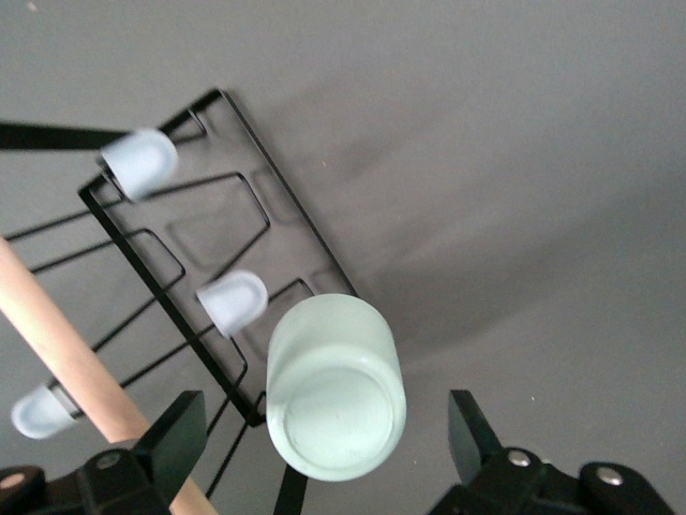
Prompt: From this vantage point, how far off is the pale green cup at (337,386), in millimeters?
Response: 159 millimeters

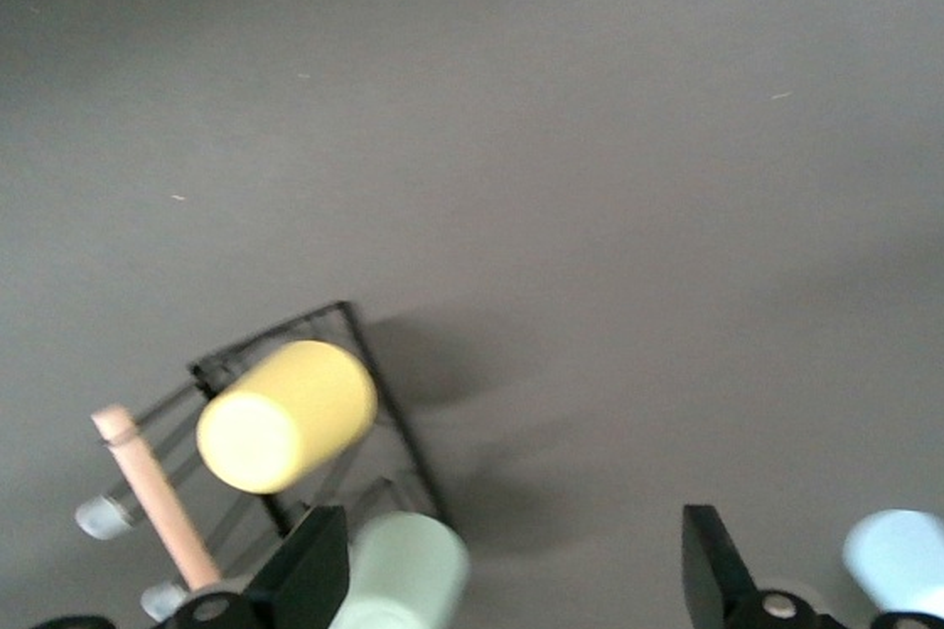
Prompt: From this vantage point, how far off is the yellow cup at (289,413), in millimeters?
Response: 349 millimeters

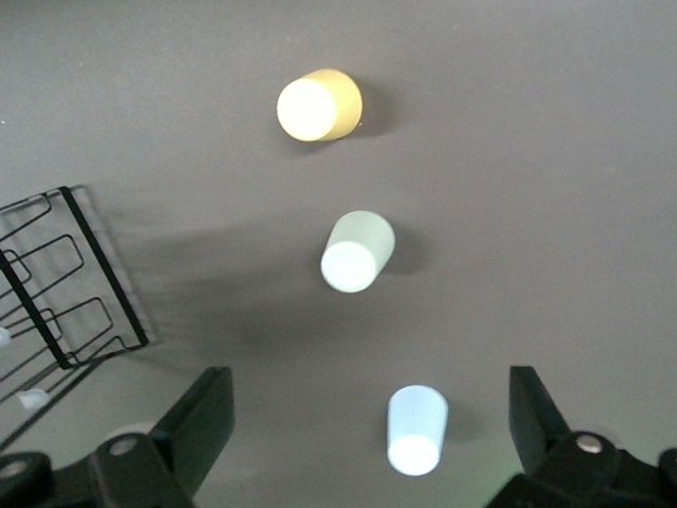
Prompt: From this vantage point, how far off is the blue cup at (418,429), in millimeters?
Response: 547 millimeters

